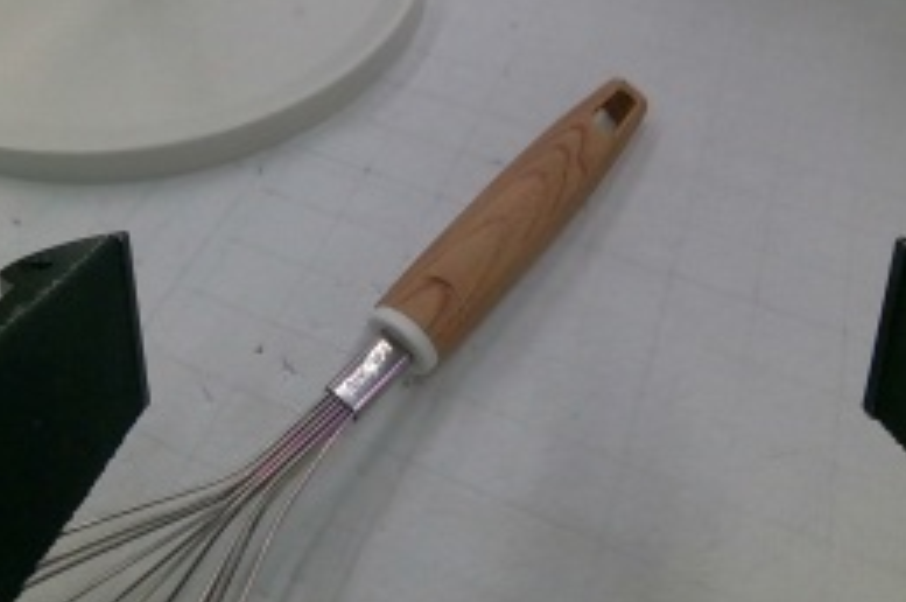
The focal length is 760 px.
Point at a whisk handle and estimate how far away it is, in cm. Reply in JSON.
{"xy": [442, 295], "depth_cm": 18.6}
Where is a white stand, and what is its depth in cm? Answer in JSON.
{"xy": [71, 64], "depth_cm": 24.7}
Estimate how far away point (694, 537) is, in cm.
17.2
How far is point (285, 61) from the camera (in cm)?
25.2
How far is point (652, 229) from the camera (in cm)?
22.8
